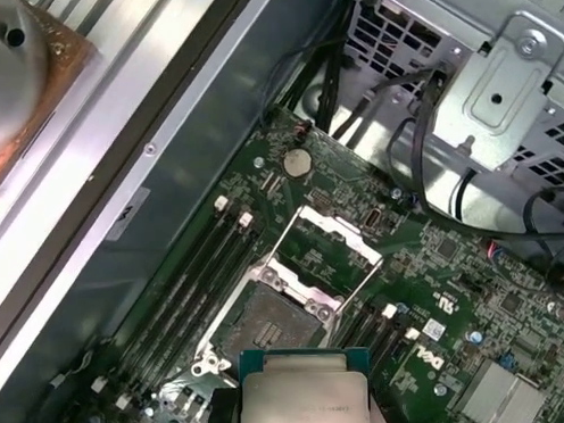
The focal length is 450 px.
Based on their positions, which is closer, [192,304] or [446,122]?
[446,122]

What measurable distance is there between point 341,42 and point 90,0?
0.676 feet

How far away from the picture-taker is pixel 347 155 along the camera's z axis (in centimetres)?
32.9

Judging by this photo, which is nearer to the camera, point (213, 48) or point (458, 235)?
point (213, 48)

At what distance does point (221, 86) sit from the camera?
0.199 m

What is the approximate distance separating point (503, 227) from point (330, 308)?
0.145m

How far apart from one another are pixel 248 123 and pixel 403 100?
4.75 inches

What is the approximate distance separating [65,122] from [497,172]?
33.5 cm

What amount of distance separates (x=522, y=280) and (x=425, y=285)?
0.226 ft

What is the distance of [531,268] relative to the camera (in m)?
0.319

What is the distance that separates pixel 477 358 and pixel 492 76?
0.620 feet

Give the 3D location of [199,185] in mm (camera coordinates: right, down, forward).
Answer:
(-54, -17, 297)

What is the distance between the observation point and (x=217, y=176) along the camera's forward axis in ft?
1.058

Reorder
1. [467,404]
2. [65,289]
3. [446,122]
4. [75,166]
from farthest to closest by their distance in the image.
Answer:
[75,166]
[467,404]
[446,122]
[65,289]

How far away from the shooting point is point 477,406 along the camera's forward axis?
0.298 metres

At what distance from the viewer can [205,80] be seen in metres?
0.179

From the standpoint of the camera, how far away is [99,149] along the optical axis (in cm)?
35.1

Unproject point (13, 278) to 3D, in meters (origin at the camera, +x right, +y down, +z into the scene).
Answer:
(-0.206, 0.051, 0.340)

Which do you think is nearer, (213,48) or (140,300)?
(213,48)

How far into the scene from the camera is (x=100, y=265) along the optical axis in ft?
0.715

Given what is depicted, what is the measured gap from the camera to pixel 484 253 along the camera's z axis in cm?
32.0

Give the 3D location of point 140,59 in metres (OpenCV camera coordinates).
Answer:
(-0.112, -0.120, 0.359)

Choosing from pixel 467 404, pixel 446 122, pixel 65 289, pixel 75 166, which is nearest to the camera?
pixel 65 289
